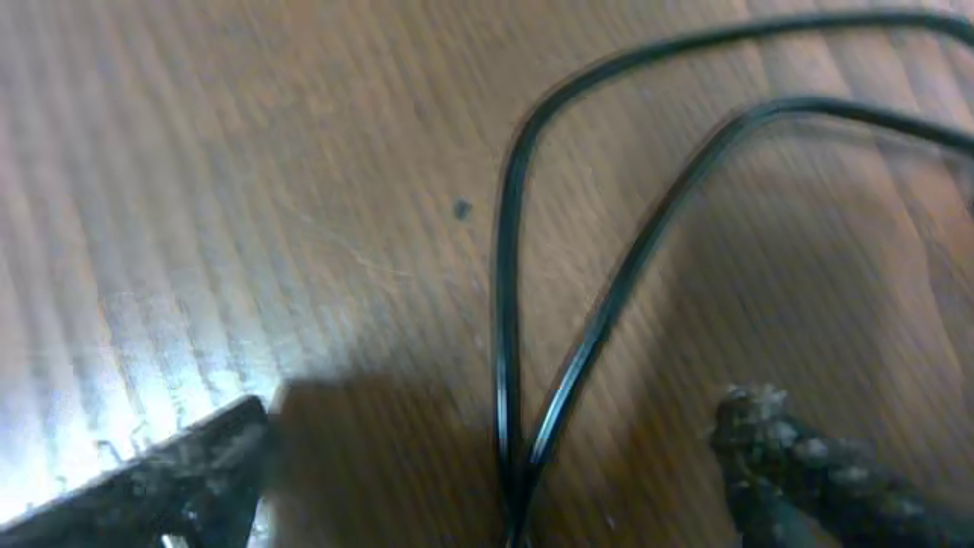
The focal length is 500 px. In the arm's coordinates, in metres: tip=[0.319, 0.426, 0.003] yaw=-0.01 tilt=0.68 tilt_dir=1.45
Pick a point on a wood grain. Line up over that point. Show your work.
Wood grain: at (251, 142)
Spot straight below the gripper: (478, 449)
Gap right in the image ≈ -0.052 m
Gap up in the image ≈ 0.065 m
Image right, in the arm's axes = (cos(yaw), sin(yaw)) = (cos(-0.01), sin(-0.01)) = (1.000, -0.010)
Image up, in the arm's axes = (-sin(yaw), cos(yaw)) = (0.010, 1.000)
Move = gap right * image right + gap up * image up = -0.052 * (1.000, -0.010) + 0.065 * (0.010, 1.000) = (-0.051, 0.066) m
Target = tip + move = (0.319, 0.426) + (-0.051, 0.066) = (0.268, 0.492) m
Length of the move = sqrt((-0.051)^2 + 0.066^2) = 0.083 m
Lined up to begin with (within 0.02 m)? 0.083 >= 0.02, so no
